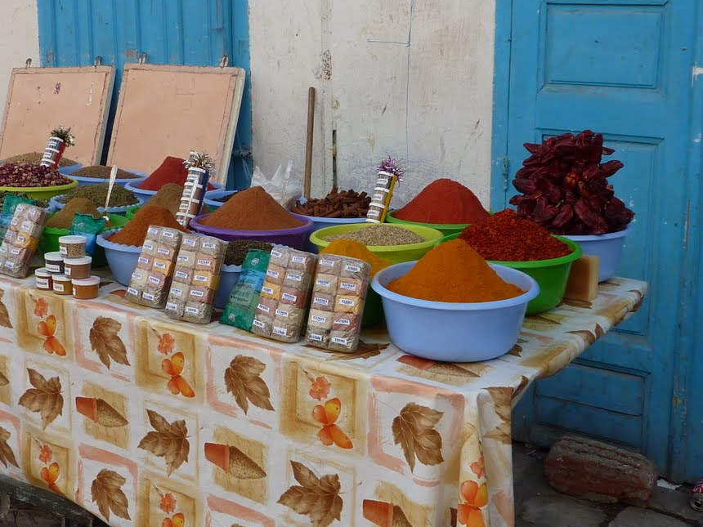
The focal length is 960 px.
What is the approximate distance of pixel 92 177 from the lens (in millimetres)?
3557

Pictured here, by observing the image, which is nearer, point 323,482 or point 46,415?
point 323,482

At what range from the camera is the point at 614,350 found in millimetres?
3661

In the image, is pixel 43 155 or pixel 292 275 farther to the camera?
pixel 43 155

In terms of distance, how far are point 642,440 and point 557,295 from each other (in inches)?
63.0

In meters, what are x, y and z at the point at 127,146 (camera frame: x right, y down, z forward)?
(-1.08, -0.56, 4.57)

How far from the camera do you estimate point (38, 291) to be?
2418mm

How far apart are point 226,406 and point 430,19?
219 centimetres

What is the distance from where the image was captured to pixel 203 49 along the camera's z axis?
447 cm

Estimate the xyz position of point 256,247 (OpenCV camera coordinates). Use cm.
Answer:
(-23, -4, 230)

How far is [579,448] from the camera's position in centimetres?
357

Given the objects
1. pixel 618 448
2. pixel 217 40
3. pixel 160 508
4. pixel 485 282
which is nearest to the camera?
pixel 485 282

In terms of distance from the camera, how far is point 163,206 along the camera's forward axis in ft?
8.94

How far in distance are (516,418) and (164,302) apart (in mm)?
2100

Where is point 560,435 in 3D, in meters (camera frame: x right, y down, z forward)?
(0.82, 0.67, 3.85)

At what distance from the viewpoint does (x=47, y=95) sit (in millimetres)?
4955

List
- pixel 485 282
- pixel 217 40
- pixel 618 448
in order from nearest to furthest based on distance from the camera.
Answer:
pixel 485 282 < pixel 618 448 < pixel 217 40

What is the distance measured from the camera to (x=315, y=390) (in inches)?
77.1

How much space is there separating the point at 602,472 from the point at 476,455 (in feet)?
6.12

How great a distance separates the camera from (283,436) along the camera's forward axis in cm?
203

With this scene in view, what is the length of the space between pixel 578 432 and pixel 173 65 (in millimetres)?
2471

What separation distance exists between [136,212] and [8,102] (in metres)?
2.86

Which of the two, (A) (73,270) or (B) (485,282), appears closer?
(B) (485,282)
